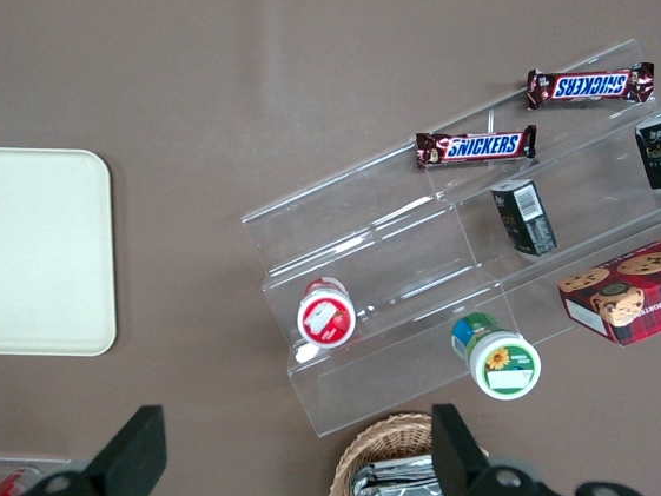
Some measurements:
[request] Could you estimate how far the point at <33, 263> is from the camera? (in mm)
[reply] about 592 millimetres
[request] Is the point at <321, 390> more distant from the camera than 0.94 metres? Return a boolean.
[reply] false
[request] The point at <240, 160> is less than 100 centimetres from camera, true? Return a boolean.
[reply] true
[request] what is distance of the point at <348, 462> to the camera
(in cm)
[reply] about 58.4 centimetres
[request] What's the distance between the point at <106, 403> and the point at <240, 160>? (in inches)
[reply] about 14.3 inches
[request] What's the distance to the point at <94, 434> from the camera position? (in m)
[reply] about 0.622 metres
